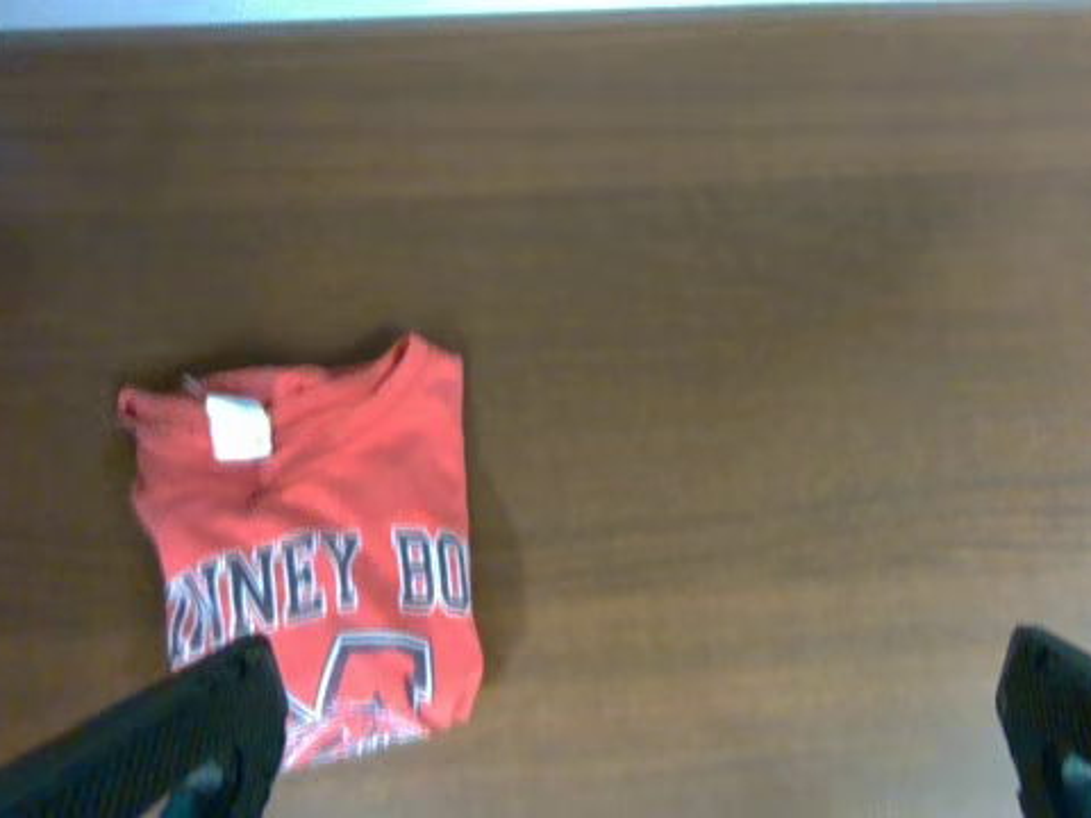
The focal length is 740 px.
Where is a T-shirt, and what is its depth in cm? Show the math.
Location: (310, 530)
Edge pixels: (284, 365), (358, 754)
Apparent span = √((358 - 284)² + (754 - 365)²) = 396 px
Actual span ≈ 21.9 cm
Depth = focal length × actual span / apparent span = 740 × 21.9 / 396 = 40.9 cm
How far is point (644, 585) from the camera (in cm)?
45.0
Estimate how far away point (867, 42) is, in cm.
55.6
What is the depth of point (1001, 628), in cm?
45.2
